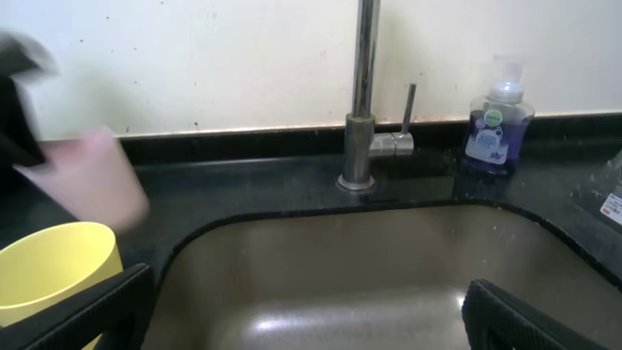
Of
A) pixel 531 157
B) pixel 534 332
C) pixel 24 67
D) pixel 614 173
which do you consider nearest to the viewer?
pixel 534 332

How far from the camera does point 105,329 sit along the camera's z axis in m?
0.074

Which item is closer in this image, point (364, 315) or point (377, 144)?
point (377, 144)

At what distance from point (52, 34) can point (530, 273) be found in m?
0.671

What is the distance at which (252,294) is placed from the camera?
427 millimetres

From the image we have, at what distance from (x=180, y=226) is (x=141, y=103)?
0.205 meters

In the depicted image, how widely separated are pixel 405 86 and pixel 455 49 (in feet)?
0.293

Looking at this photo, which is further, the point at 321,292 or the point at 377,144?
the point at 321,292

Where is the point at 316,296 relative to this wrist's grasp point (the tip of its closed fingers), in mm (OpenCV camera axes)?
(9, 132, 352)

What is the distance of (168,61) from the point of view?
43.2 centimetres

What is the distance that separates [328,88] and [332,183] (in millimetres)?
144

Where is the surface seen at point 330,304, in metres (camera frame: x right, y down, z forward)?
(0.030, 0.180, 0.452)

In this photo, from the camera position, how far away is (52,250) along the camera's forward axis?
0.759 feet

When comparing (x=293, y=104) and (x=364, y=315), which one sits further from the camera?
(x=293, y=104)

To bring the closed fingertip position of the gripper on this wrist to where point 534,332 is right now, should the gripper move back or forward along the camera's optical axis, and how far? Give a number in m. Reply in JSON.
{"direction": "back", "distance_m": 0.028}

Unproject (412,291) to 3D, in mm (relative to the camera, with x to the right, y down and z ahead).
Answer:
(150, 165, 464)

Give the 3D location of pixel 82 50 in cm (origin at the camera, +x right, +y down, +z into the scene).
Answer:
(-29.7, -16.7, 41.2)

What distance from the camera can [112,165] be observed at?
290 mm

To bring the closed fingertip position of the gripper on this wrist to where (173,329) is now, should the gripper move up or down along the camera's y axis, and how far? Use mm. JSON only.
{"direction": "down", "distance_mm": 113}

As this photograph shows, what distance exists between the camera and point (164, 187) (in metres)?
0.443

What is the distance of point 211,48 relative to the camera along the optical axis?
43.1 centimetres

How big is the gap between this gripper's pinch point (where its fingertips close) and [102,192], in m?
0.270

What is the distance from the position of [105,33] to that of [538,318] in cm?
50.9

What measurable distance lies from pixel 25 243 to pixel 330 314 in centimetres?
35.2

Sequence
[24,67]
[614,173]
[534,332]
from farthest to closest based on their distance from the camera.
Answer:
[614,173] → [24,67] → [534,332]

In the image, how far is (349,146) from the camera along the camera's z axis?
0.417m

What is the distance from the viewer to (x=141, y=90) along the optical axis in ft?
1.464
